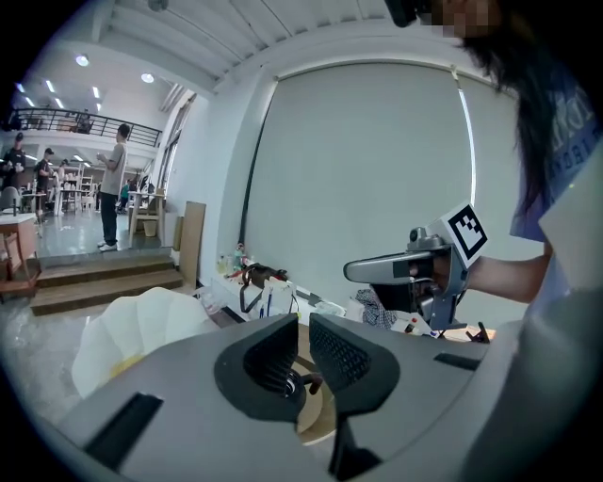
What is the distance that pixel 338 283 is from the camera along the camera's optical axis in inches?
36.52

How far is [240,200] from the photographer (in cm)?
126.5

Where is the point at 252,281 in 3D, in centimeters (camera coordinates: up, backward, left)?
(-33.3, -116.3, 44.9)

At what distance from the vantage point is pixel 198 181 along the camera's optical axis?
53.07 inches

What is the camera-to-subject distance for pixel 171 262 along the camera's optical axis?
1475 millimetres

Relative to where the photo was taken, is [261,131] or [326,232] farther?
[261,131]

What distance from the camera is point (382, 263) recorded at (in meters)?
0.158

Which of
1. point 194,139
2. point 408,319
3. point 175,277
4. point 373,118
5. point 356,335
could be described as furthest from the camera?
point 194,139

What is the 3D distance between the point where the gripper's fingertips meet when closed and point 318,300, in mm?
978

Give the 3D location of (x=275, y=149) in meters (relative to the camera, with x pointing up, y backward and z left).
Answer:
(0.825, -1.116, 0.253)

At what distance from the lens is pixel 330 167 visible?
90.3 centimetres

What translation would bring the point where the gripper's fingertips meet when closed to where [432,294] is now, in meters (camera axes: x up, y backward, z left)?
(-0.015, -0.035, -0.162)

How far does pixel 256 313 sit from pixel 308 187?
3.291ft

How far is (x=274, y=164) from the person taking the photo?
1.128m

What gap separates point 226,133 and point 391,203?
5.134 feet

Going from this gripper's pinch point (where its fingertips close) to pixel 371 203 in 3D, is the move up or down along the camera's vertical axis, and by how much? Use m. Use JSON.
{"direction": "up", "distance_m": 0.287}

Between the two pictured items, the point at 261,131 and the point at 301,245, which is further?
the point at 261,131

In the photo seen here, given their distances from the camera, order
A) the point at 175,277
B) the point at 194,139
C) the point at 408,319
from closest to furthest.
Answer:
1. the point at 408,319
2. the point at 175,277
3. the point at 194,139

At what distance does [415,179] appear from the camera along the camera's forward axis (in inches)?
26.04

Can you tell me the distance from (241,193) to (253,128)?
658 millimetres

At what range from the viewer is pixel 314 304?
39.71 inches

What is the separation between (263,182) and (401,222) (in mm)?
1125

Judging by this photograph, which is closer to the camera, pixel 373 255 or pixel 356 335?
pixel 356 335

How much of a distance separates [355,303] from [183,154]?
3.043 m

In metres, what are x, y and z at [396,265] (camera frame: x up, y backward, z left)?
(-0.028, -0.151, -0.109)

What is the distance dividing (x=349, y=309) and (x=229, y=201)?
126.9cm

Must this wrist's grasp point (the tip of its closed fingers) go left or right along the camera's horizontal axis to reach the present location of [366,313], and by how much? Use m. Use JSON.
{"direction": "right", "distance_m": 0.333}
